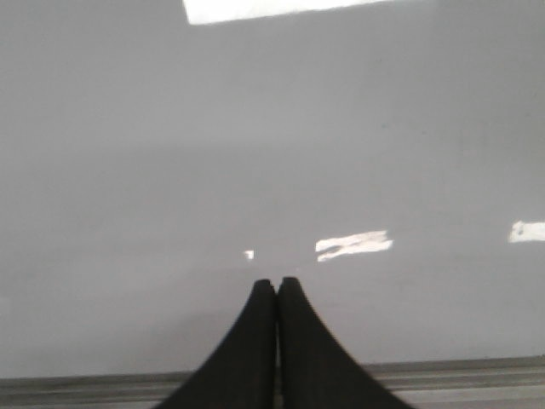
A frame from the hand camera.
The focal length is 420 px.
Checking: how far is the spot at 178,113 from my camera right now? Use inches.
6.7
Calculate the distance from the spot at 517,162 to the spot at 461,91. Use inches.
1.4
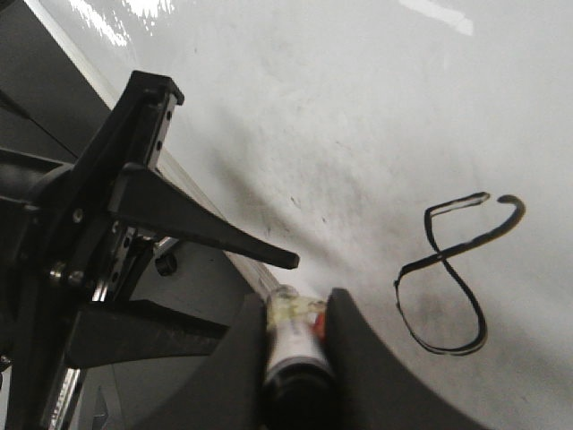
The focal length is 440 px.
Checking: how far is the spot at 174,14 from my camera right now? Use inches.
13.0
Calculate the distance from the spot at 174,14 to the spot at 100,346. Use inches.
9.9
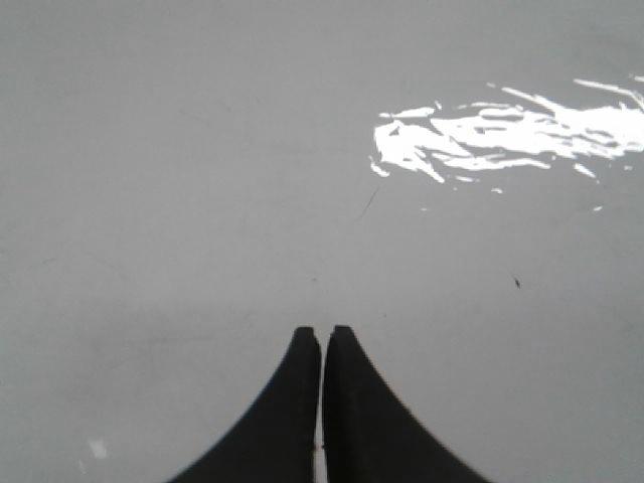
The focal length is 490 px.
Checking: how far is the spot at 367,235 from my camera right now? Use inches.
7.6
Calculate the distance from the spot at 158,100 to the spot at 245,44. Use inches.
1.7
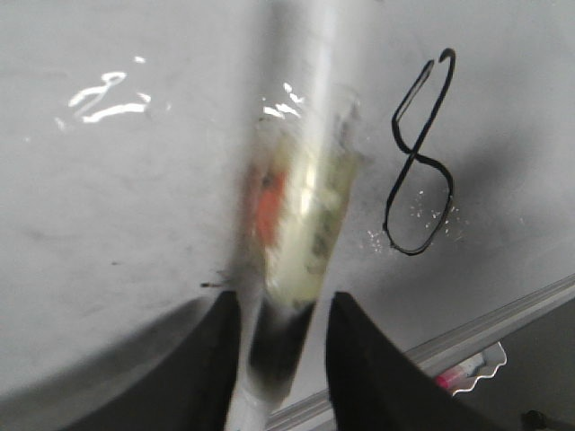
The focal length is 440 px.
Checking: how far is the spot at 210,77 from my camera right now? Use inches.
4.3
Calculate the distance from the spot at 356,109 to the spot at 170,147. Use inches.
2.7
